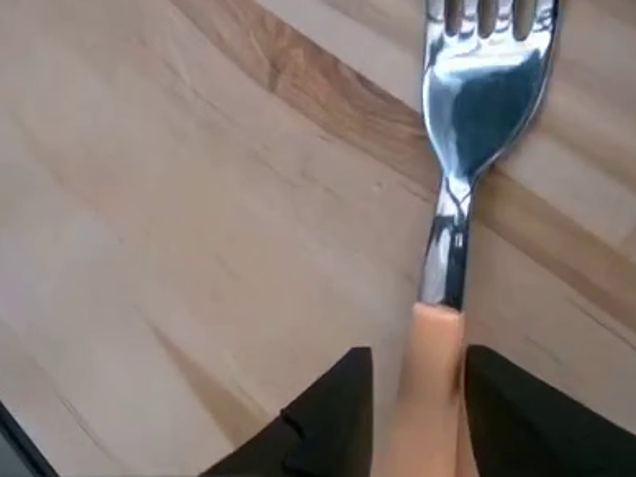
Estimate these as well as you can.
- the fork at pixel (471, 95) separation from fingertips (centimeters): 5.4
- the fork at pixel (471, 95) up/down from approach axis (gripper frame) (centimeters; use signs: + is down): -5.2
